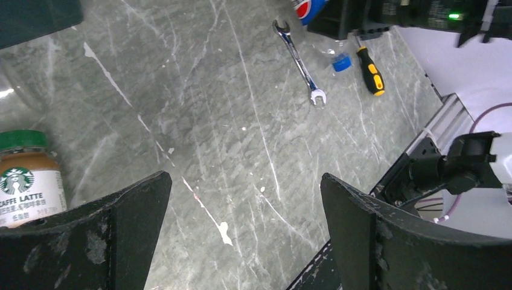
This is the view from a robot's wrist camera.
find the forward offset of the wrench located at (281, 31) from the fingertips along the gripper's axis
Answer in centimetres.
37.3 cm
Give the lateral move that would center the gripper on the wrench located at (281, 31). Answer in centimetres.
Right 4.9 cm
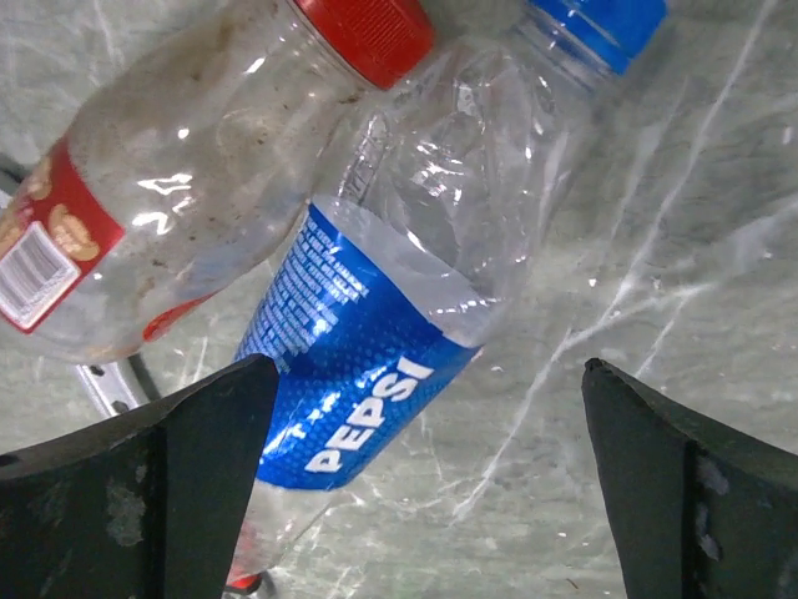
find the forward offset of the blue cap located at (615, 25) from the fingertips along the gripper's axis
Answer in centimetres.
3.9 cm
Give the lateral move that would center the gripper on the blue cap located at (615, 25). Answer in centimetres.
Right 4.1 cm
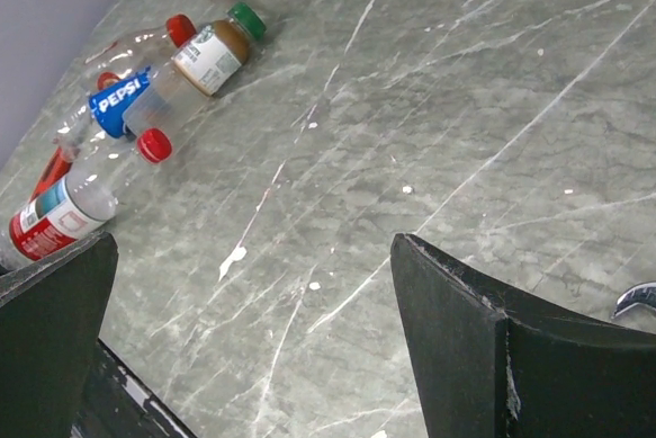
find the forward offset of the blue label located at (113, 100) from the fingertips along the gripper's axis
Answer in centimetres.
32.9 cm
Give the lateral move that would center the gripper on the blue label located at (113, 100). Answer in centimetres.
Left 16.9 cm
